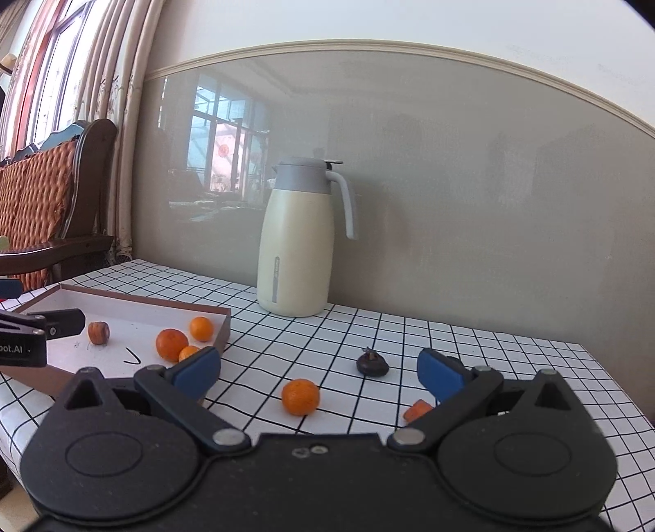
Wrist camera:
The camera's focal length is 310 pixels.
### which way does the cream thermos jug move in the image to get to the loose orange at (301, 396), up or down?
down

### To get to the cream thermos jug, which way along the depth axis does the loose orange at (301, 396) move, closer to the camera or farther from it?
farther

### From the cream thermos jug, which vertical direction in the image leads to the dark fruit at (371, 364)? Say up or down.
down

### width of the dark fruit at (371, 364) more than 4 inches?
no

